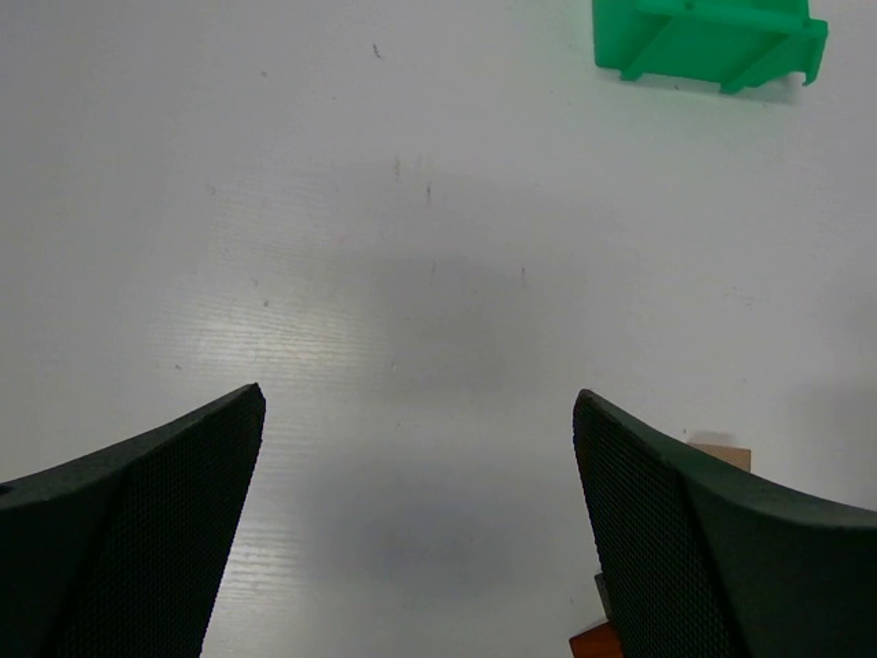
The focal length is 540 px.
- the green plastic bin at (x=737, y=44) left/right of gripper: right
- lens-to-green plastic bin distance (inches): 14.9
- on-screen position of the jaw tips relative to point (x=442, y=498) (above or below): above
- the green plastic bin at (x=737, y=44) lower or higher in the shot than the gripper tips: higher
